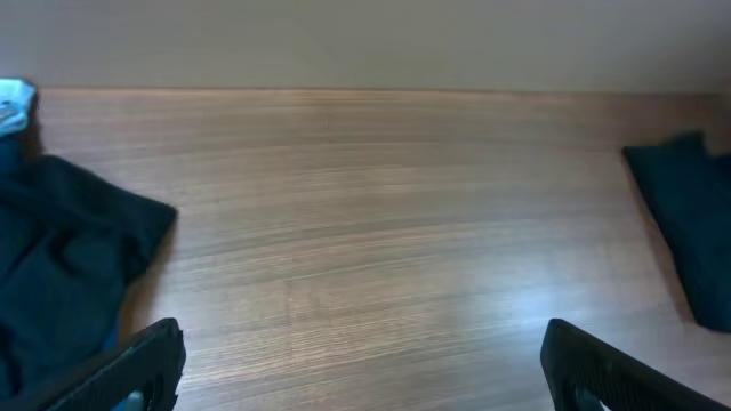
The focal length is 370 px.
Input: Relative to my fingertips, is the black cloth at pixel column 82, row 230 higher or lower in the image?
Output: higher
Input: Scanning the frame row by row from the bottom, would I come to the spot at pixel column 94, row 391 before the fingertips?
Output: yes
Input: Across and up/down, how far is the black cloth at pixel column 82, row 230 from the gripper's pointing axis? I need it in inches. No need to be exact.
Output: left 11 inches and down 4 inches
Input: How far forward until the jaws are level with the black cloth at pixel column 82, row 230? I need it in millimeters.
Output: ~247 millimeters
